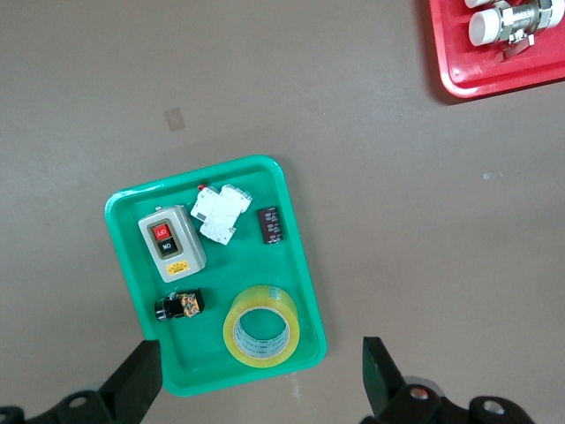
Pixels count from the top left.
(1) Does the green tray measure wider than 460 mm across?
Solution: no
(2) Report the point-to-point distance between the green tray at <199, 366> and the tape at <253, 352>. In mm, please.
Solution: approx. 111 mm
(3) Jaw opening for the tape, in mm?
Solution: approx. 108 mm
